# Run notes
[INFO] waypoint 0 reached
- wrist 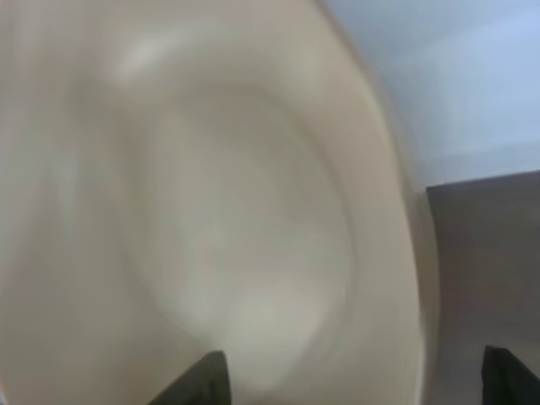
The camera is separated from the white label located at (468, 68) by 13.7 centimeters.
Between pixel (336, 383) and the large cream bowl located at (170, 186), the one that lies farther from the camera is the large cream bowl located at (170, 186).
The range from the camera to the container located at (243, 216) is 18.4 centimeters.
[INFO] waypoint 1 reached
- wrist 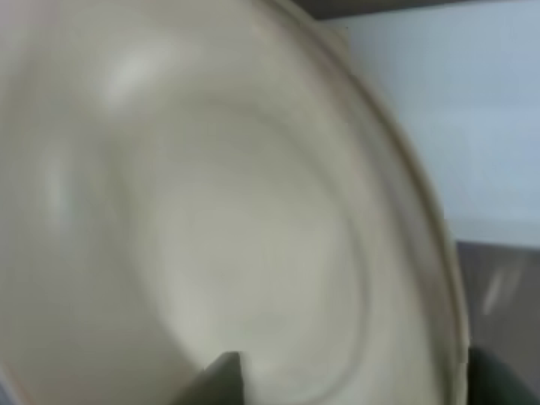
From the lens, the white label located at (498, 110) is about 13.8 centimeters away.
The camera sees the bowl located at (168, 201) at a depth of 18.9 centimeters.
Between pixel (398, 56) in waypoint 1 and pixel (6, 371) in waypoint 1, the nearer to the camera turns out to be pixel (398, 56) in waypoint 1.
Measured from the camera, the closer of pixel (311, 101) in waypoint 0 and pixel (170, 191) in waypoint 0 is pixel (311, 101) in waypoint 0.
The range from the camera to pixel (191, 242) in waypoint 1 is 18.9 centimeters.
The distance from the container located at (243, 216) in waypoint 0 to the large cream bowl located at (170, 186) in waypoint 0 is 3.8 centimeters.
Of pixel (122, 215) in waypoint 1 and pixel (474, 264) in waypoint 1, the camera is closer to pixel (474, 264) in waypoint 1.
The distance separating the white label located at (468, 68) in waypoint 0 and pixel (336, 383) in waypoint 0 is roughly 10.8 centimeters.
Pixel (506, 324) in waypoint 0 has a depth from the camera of 13.9 centimeters.
